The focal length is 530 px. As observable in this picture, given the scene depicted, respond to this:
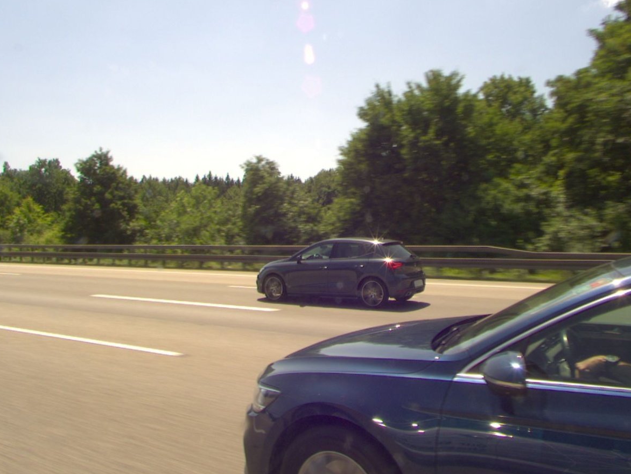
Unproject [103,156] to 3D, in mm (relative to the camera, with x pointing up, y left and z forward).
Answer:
(5765, 15694, 39320)

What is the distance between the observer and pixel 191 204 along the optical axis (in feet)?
115

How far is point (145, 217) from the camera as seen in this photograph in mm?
37871

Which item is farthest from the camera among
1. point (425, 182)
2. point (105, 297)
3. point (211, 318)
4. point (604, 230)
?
point (425, 182)

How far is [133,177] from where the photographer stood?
39.2 meters

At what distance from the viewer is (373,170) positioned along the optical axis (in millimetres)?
26897

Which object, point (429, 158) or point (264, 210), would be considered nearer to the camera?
point (429, 158)

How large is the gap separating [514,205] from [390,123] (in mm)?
7171

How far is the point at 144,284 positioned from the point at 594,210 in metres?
18.9

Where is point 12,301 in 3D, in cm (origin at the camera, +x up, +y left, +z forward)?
(-146, 721, 1269)

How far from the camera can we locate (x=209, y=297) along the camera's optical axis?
13.4 metres

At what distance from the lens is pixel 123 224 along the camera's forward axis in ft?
121

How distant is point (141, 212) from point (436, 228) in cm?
2380

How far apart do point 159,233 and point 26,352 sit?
3060cm

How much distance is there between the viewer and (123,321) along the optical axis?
378 inches

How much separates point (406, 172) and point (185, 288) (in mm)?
13703

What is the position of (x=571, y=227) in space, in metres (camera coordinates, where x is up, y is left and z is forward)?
(0.39, -10.63, 21.79)

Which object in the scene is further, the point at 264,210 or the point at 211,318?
the point at 264,210

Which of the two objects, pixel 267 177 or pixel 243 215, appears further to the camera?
pixel 243 215

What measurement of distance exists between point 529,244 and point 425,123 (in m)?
8.53

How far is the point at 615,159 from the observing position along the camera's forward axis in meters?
21.9

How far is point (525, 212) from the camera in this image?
22.6 m

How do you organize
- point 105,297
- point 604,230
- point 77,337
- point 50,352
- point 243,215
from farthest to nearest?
point 243,215 → point 604,230 → point 105,297 → point 77,337 → point 50,352
